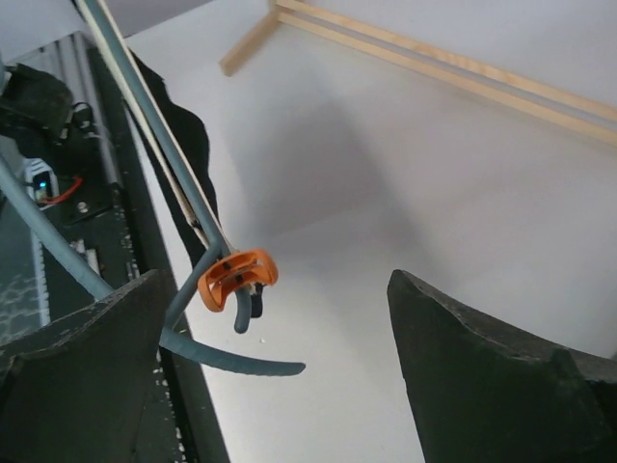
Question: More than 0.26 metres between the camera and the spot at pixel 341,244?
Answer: Yes

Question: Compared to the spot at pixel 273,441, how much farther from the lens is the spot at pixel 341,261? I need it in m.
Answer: Approximately 0.072 metres

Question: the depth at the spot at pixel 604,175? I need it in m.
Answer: Approximately 0.475 metres

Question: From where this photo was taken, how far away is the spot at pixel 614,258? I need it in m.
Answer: Approximately 0.433 metres

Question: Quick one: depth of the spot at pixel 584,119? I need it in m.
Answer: Approximately 0.499 metres

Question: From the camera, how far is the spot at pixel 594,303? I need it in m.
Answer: Approximately 0.416 metres

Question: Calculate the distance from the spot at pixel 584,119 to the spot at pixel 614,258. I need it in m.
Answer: Approximately 0.171 metres

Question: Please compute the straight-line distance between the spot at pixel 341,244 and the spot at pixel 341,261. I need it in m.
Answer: Approximately 0.021 metres

